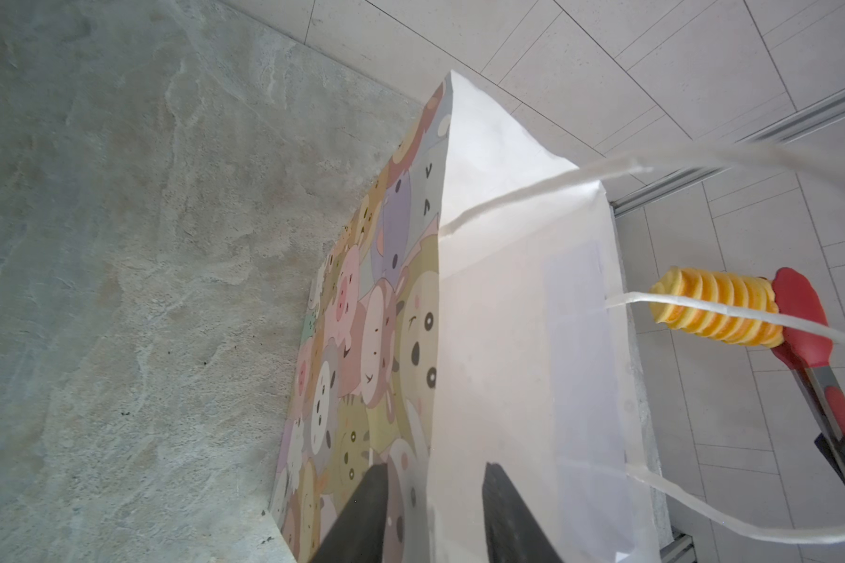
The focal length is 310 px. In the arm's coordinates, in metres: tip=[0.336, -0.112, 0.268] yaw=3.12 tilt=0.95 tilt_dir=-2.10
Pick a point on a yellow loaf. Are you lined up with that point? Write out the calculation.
Yellow loaf: at (748, 330)
Going straight down, the gripper lands at: (369, 462)
Error right in the picture ≈ 0.379 m
Error up in the picture ≈ 0.089 m
Picture right, in the arm's axes = (cos(yaw), sin(yaw)) = (cos(3.12), sin(3.12)) = (-1.000, 0.022)
Picture up, in the arm's axes = (-sin(yaw), cos(yaw)) = (-0.022, -1.000)
Move = error right × picture right + error up × picture up = 0.379 × (-1.000, 0.022) + 0.089 × (-0.022, -1.000) = (-0.381, -0.081) m
Goal = tip + move = (0.336, -0.112) + (-0.381, -0.081) = (-0.045, -0.193) m
Distance to move = √((-0.381)² + (-0.081)²) = 0.390 m
Lined up (within 0.02 m)? 0.390 ≥ 0.02, so no
